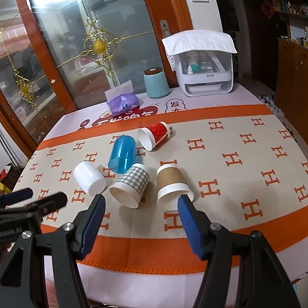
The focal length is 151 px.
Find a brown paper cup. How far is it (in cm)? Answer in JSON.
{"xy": [172, 185], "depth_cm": 27.3}
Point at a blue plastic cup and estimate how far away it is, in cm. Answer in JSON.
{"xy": [122, 154], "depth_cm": 38.2}
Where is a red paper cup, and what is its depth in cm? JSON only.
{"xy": [154, 135], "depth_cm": 41.0}
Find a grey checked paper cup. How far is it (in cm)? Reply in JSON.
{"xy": [131, 186], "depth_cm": 30.2}
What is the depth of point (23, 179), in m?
0.538
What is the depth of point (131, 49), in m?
0.635
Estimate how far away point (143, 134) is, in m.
0.448
